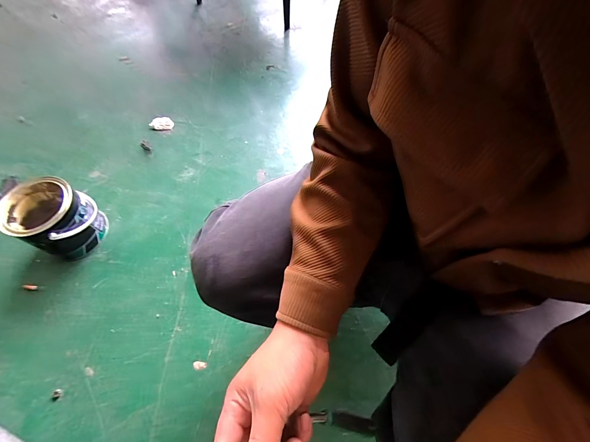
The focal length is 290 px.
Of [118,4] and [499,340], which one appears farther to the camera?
[118,4]

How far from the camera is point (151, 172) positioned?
0.89m

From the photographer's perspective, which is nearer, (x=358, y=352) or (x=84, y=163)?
(x=358, y=352)

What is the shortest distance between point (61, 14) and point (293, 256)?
167.1 centimetres

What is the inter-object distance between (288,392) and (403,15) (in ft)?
0.96

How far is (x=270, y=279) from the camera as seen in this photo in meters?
0.39

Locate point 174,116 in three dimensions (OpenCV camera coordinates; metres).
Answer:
(-0.408, -0.351, 0.970)

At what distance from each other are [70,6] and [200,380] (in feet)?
5.32

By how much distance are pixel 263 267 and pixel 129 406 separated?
0.51 meters

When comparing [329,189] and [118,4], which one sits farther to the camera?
[118,4]

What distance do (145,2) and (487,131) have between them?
1.65 m

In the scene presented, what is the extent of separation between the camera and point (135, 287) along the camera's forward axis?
2.402 feet

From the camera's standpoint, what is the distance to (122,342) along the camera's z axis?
0.67 m

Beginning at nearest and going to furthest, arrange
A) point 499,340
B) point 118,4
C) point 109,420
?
point 499,340 < point 109,420 < point 118,4

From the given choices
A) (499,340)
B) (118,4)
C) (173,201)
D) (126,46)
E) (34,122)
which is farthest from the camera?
(118,4)

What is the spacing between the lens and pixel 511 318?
1.075ft

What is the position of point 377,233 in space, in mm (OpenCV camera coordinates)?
(96, 16, 340)

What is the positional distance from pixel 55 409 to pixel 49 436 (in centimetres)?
4.7

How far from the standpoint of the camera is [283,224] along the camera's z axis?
1.299ft

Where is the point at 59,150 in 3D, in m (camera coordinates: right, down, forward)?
(-0.765, -0.226, 0.927)

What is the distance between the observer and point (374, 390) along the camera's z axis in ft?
2.08

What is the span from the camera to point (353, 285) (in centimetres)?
32.7

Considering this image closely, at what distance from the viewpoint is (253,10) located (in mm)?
1278
